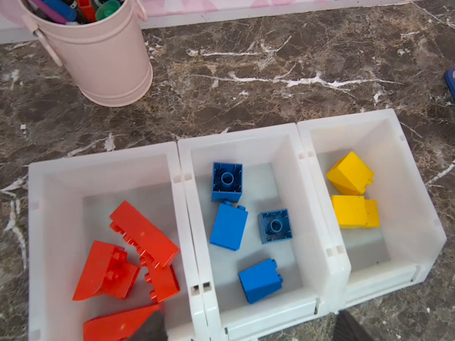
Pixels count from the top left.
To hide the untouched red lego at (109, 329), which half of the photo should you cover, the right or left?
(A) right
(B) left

(B)

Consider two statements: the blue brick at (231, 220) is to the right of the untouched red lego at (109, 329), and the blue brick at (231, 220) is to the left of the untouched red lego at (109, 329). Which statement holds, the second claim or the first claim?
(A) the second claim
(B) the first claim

(B)

